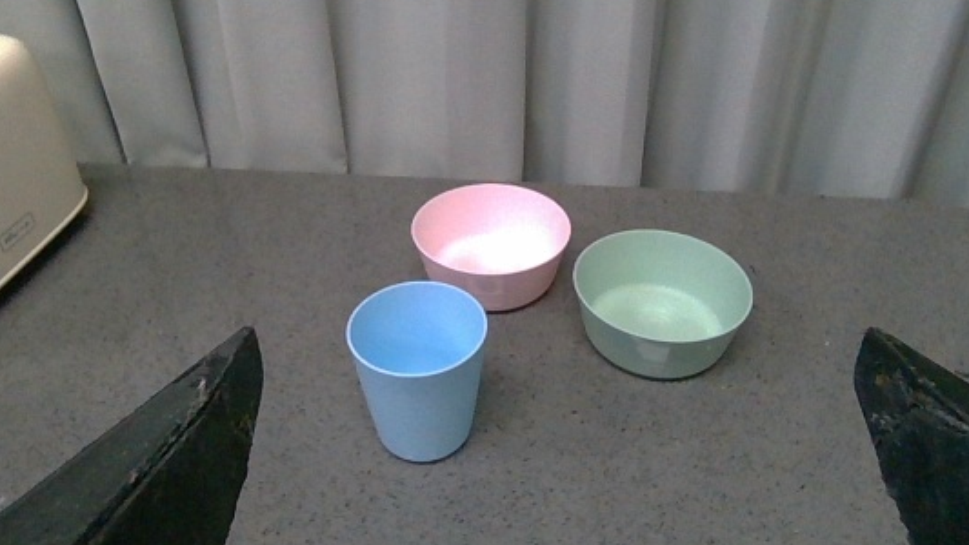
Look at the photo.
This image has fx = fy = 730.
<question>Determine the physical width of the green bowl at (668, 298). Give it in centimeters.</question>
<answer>11.6</answer>
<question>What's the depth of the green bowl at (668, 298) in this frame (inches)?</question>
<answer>21.2</answer>
